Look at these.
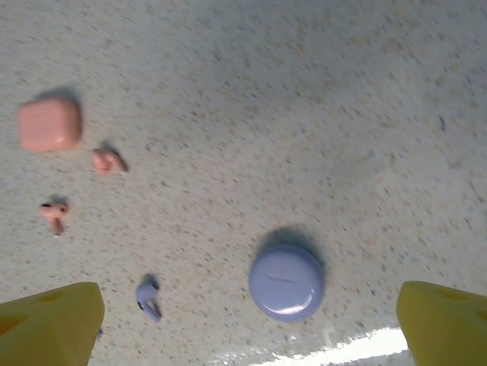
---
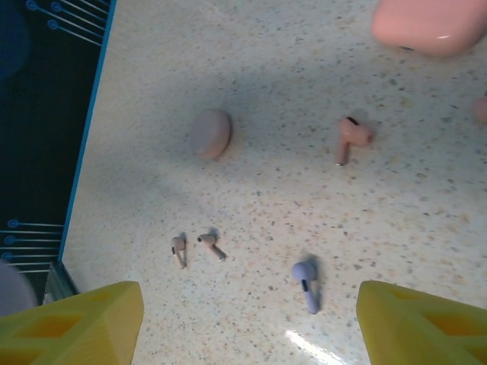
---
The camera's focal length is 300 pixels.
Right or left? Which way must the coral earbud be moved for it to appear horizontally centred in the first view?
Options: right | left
right
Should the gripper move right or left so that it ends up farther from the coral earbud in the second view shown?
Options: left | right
left
